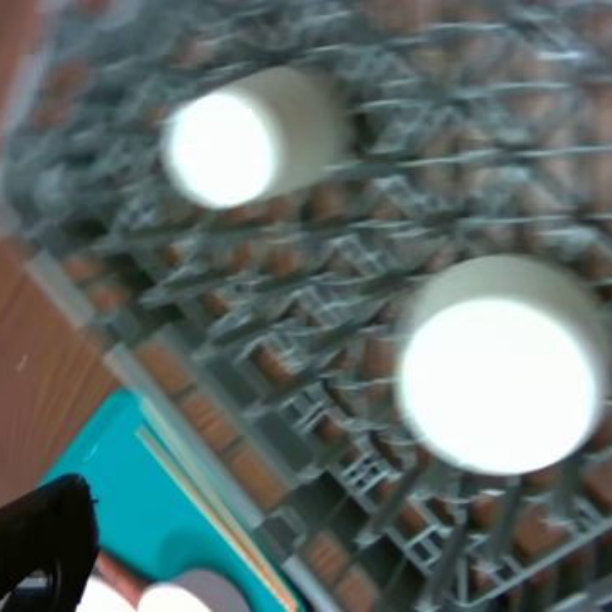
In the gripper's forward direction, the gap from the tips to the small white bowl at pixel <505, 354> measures 15.2 cm.
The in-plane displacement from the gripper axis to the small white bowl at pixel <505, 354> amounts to 6.9 cm right and 5.7 cm down.
